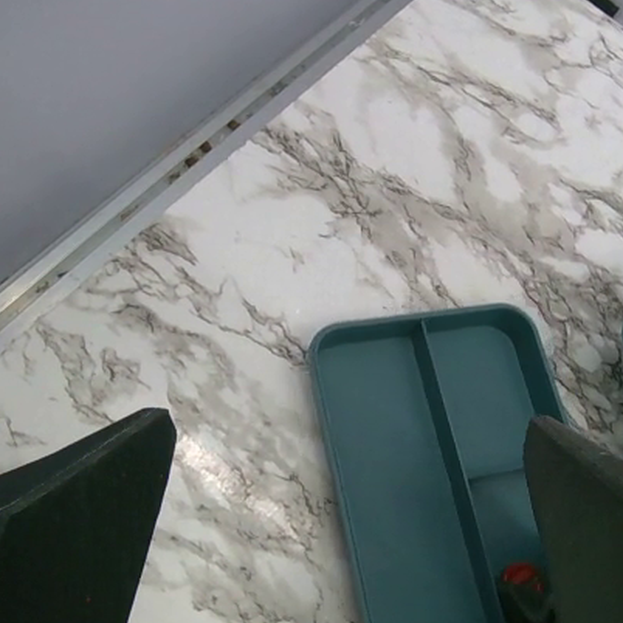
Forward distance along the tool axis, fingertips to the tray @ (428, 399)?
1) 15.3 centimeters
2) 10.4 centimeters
1
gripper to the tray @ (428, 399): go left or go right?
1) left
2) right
2
